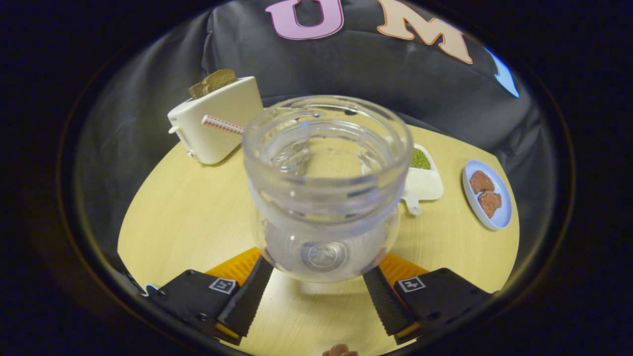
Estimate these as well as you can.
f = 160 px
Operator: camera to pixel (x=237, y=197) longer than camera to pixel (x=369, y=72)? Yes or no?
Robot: No
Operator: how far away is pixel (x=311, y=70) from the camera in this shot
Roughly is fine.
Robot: 0.42 m
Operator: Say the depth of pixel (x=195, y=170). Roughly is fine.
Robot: 0.33 m
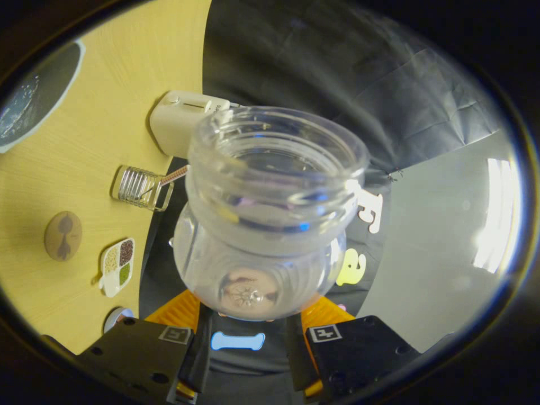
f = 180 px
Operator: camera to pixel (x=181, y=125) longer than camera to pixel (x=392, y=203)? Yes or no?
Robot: No
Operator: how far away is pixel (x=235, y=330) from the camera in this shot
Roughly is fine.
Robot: 0.62 m
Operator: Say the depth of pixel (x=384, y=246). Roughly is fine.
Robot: 1.09 m
